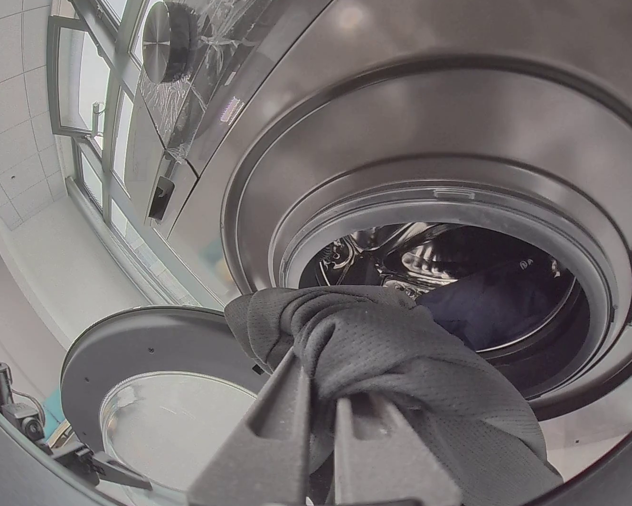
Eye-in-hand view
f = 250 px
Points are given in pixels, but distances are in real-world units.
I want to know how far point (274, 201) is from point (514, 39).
My estimate is 181 millimetres.
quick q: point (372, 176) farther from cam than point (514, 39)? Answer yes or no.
Yes
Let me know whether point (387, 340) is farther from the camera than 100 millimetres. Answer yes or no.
No
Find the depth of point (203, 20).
Roughly 97 millimetres from the viewpoint.
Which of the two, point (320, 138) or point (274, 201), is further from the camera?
Point (274, 201) is further away.
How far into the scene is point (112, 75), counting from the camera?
1112 millimetres or so.
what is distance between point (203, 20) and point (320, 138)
Estimated: 104 millimetres.
